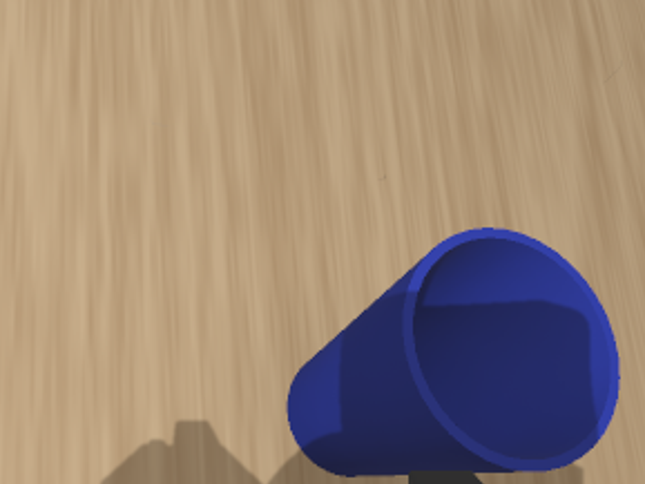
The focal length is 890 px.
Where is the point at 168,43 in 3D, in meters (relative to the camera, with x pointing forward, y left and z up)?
(0.358, 0.063, 0.080)

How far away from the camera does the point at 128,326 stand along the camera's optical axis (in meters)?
0.309

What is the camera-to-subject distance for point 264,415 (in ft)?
1.046

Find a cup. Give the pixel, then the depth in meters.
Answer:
(478, 357), 0.301 meters

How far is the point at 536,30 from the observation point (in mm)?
446

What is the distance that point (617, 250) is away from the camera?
0.417 m

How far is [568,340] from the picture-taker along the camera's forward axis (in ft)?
0.887

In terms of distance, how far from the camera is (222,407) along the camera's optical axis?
31.3 cm

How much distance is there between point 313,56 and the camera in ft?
1.265

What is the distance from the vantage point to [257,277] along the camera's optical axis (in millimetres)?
337

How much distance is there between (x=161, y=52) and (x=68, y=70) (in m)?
0.040

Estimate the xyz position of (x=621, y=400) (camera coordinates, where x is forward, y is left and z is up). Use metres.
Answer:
(0.388, -0.123, -0.066)
